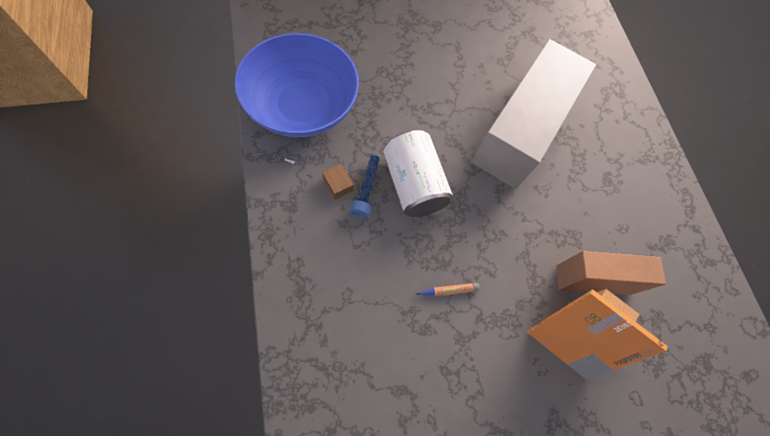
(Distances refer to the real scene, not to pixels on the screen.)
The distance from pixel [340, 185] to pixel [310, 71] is 223 mm.
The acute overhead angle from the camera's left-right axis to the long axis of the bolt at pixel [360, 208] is 77 deg.
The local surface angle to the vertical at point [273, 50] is 24 deg.
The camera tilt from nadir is 22 deg.
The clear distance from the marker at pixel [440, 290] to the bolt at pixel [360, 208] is 130 mm.
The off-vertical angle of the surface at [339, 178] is 90 deg.
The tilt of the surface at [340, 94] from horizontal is 39 deg.
